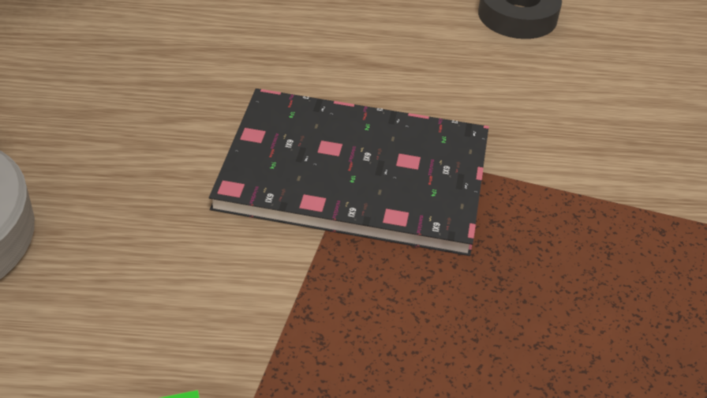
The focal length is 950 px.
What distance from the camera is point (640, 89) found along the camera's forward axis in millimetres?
741

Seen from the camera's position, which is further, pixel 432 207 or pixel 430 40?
pixel 430 40

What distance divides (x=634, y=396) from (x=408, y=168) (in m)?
0.209

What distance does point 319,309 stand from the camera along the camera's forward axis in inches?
22.44

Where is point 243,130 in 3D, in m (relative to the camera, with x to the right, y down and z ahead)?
(-0.077, -0.048, 0.663)

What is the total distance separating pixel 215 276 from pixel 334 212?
0.285 ft

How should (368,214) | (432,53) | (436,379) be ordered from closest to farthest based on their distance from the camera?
(436,379) < (368,214) < (432,53)

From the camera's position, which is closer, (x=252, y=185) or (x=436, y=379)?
(x=436, y=379)

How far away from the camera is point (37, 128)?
672 millimetres

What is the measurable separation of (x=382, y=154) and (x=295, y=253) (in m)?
0.101

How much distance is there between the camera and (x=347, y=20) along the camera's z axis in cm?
78.7

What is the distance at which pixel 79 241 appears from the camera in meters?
0.599

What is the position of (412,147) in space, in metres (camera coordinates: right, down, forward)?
(0.041, -0.036, 0.661)

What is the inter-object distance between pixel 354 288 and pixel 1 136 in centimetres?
27.8

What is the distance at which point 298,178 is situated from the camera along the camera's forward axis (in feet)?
2.075

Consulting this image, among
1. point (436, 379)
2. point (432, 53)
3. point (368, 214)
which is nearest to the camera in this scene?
point (436, 379)

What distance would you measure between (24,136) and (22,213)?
111 mm

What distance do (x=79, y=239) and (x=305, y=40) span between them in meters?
0.261

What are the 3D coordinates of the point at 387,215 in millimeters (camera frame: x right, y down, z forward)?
(22, 11, 612)

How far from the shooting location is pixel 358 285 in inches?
23.03

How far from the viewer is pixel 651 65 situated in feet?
2.507

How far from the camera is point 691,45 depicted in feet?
2.584

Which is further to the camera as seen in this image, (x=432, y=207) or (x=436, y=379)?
(x=432, y=207)
